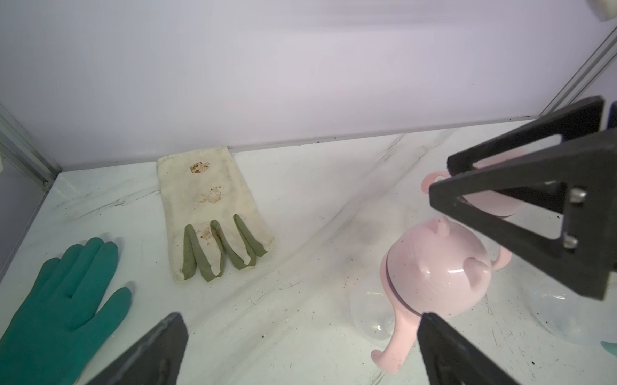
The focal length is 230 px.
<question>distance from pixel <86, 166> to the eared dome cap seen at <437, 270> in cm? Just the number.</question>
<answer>60.4</answer>
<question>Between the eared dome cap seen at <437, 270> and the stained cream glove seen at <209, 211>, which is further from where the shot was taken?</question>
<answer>stained cream glove</answer>
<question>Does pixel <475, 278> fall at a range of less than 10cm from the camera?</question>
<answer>No.</answer>
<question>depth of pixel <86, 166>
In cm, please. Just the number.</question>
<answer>45.2</answer>
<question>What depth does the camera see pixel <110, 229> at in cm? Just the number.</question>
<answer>35.6</answer>
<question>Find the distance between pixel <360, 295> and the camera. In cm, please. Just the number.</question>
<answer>32.2</answer>
